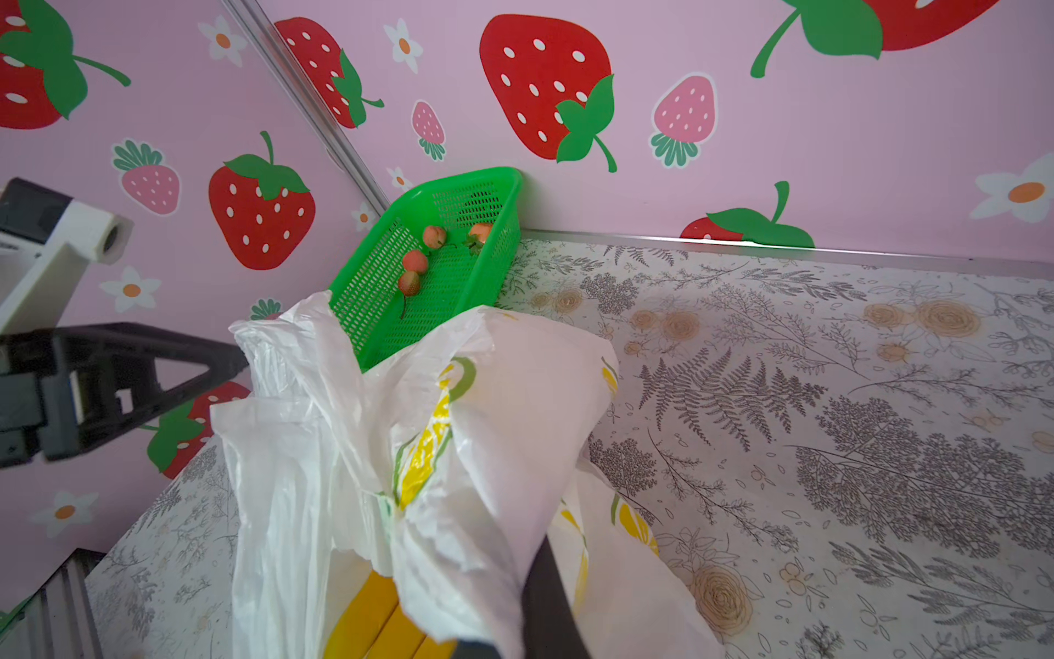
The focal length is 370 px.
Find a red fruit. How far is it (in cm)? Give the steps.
Pixel: (261, 200)
Opposite edges: (223, 233), (299, 176)
Size in pixels = √((299 - 223)² + (233 - 176)²) = 95 px
True size ≈ 16.4 cm
Distance from the camera = focal length × true size / size in pixels = 370 × 16.4 / 95 = 63.9 cm
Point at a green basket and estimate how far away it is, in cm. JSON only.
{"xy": [463, 200], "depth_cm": 65.4}
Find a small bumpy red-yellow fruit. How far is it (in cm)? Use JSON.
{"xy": [415, 262], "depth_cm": 63.9}
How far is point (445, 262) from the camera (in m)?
0.658
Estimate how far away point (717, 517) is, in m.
0.296
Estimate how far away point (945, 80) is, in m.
0.290
